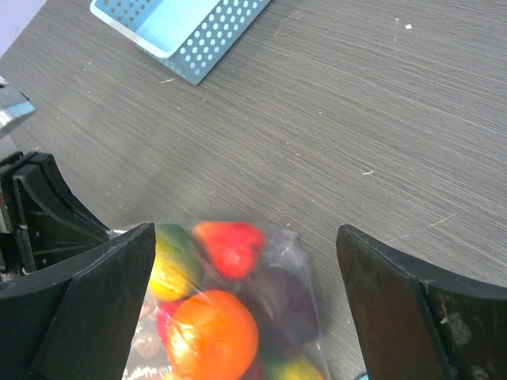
What is the fingertip distance to the orange fruit at (x=211, y=330)? [cm] Answer: approximately 14.1 centimetres
Which way must you shift to be aligned with the blue basket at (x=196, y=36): left or right? Answer: left
How far are the fingers' ends from the bag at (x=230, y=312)? [cm] Answer: approximately 14.3 centimetres
Report the distance the blue basket lies ahead of the fingertips along the gripper's heading. [cm] Answer: approximately 34.4 centimetres
